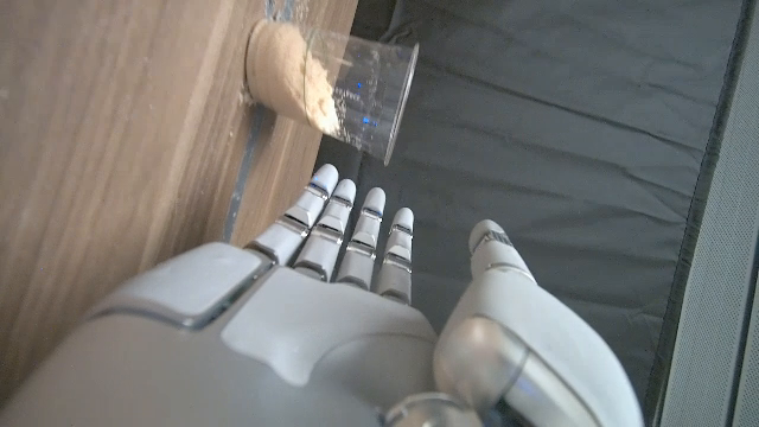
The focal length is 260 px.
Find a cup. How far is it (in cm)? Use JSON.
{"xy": [330, 77], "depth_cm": 20.9}
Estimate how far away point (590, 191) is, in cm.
57.4
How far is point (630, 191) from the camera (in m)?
0.58
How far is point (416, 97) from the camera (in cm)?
53.6
